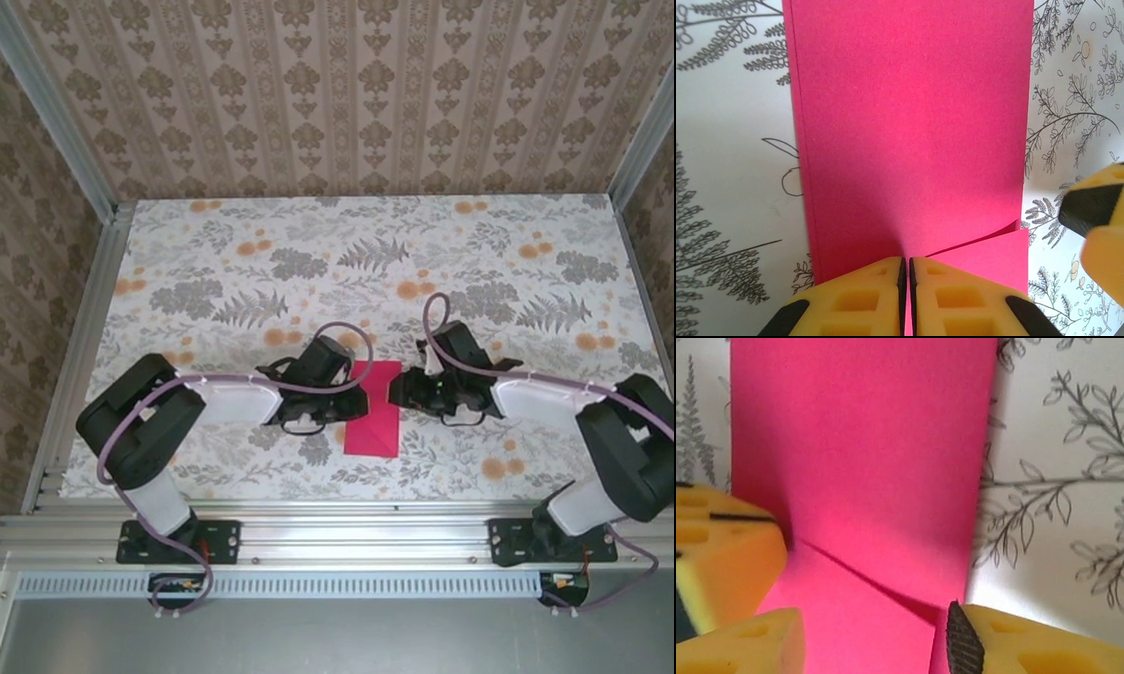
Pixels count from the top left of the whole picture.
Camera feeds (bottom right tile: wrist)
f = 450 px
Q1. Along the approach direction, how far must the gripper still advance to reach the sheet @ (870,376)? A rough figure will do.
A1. Roughly 0.04 m ahead of the tips.

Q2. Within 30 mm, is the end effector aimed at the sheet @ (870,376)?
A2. no

